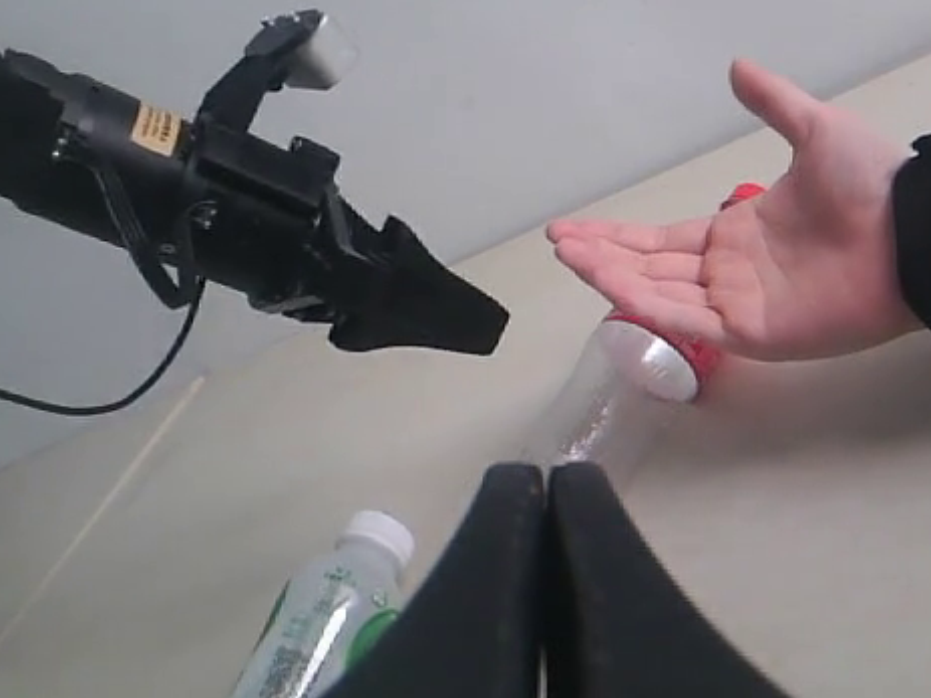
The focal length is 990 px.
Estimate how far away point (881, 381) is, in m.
0.451
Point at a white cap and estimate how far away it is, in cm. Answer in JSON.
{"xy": [370, 526], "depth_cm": 53.6}
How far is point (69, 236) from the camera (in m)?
1.004
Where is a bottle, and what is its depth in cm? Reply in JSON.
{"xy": [634, 375], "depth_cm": 50.0}
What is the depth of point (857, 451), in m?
0.427
